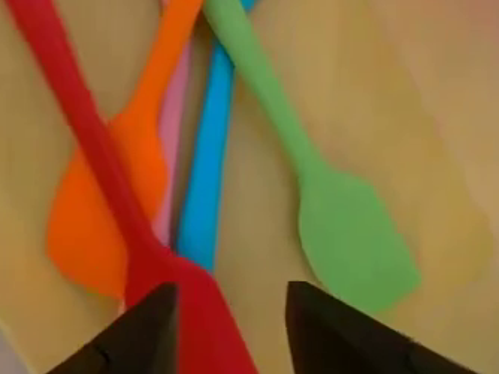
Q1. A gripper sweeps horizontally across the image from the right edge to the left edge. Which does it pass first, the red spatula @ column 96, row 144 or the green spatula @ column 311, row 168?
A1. the green spatula

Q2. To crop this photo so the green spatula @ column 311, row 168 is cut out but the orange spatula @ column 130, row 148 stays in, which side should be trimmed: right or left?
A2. right

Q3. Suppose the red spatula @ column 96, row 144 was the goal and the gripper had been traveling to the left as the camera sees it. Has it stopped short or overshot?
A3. stopped short

